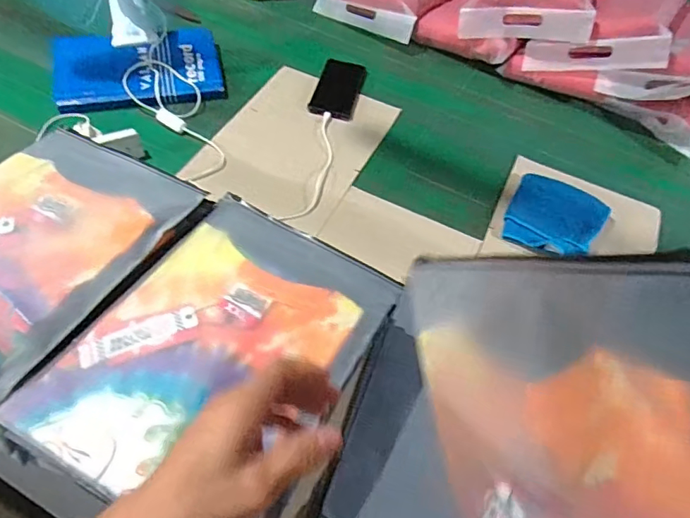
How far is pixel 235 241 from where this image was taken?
59.0cm

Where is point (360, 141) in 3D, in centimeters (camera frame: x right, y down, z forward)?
(2.7, -20.9, 88.6)

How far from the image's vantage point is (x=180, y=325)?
51.0 centimetres

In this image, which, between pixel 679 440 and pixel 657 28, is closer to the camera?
pixel 679 440

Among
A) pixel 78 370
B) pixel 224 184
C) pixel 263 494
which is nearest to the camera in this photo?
pixel 263 494

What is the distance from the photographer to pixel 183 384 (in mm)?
475

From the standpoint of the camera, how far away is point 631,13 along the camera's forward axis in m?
0.871

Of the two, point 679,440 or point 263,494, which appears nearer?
point 679,440

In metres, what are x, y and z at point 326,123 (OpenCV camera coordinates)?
(-0.034, -0.244, 0.894)

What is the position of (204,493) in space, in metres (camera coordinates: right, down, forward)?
(-0.079, 0.132, 0.279)

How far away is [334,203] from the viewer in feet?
2.617

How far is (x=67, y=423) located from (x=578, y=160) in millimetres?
859

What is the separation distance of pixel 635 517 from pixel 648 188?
0.784m

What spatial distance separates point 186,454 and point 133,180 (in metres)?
0.413

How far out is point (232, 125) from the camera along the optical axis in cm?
87.9

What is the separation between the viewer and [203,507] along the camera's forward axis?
0.278 metres

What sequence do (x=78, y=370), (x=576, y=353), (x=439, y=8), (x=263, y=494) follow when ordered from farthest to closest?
1. (x=439, y=8)
2. (x=78, y=370)
3. (x=263, y=494)
4. (x=576, y=353)

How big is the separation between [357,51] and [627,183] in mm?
566

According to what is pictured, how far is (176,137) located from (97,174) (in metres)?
0.253

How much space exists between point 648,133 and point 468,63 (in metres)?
0.374

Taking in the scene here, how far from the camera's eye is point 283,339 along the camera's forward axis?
51.7cm

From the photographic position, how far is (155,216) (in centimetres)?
59.3

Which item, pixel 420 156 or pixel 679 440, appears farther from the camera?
pixel 420 156
